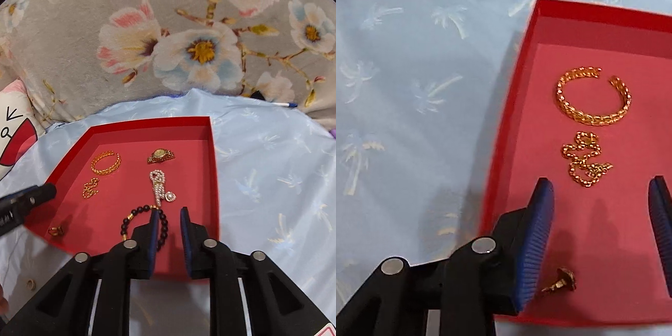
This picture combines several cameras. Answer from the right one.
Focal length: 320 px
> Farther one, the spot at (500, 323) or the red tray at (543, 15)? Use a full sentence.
Between the spot at (500, 323) and the red tray at (543, 15), the greater distance from the camera belongs to the red tray at (543, 15).
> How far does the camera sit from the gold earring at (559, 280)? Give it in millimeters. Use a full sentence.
From the lens, the gold earring at (559, 280) is about 171 mm away.
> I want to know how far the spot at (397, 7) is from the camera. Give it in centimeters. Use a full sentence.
From where the picture was taken, the spot at (397, 7) is about 30.3 cm away.
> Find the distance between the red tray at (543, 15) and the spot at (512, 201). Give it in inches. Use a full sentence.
The red tray at (543, 15) and the spot at (512, 201) are 6.4 in apart.
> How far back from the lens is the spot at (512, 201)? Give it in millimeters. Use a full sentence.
From where the picture was taken, the spot at (512, 201) is about 199 mm away.
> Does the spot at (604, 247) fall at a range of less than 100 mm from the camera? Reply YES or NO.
NO
